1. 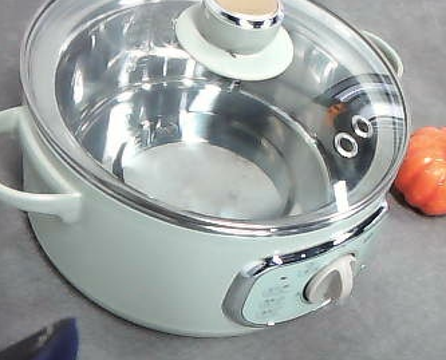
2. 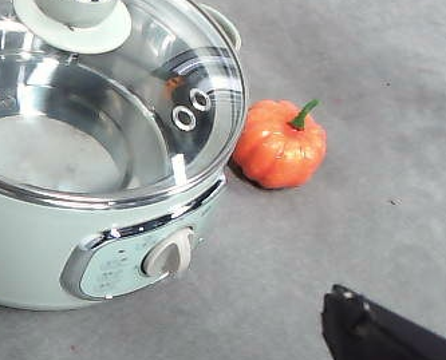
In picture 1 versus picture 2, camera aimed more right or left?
left
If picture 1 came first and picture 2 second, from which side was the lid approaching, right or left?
right
